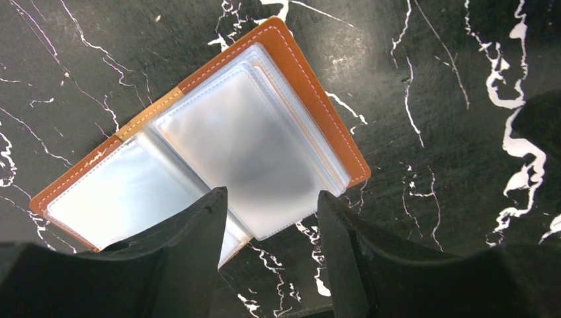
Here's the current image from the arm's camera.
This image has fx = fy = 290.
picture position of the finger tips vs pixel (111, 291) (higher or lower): Higher
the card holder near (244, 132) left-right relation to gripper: Left
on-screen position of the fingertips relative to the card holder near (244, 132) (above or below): Below
